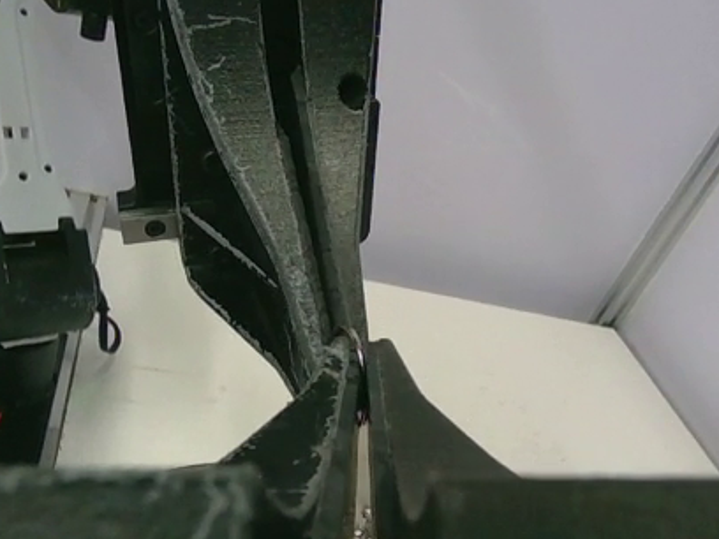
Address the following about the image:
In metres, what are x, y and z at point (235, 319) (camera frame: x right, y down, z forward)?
(-0.034, 0.014, 0.187)

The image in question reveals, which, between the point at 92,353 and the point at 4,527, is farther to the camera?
the point at 92,353

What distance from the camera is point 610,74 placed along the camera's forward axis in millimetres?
807

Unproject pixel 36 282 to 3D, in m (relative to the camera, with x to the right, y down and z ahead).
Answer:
(-0.207, 0.009, 0.441)

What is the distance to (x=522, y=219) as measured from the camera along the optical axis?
2.978 feet

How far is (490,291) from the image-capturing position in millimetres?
973

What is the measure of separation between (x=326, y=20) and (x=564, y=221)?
2.661 ft

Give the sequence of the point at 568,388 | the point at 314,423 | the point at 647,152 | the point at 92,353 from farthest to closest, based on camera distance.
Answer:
the point at 647,152
the point at 568,388
the point at 92,353
the point at 314,423

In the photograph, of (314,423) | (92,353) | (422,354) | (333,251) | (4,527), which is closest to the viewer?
(4,527)

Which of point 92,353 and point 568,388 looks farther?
point 568,388

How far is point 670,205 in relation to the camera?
3.056 feet

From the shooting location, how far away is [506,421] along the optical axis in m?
0.711

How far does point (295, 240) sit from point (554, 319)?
83.3 cm

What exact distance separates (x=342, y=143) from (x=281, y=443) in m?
0.093

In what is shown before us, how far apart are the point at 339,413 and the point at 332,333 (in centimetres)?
5.5

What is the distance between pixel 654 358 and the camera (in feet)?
3.059

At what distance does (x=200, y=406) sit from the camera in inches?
22.82

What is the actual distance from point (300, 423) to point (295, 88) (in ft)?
0.313

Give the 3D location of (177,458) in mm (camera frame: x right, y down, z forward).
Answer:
(-140, 145, 527)

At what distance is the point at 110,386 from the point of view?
563mm

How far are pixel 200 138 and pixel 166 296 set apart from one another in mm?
526

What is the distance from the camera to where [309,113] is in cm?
16.3

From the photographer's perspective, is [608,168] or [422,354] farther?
[608,168]
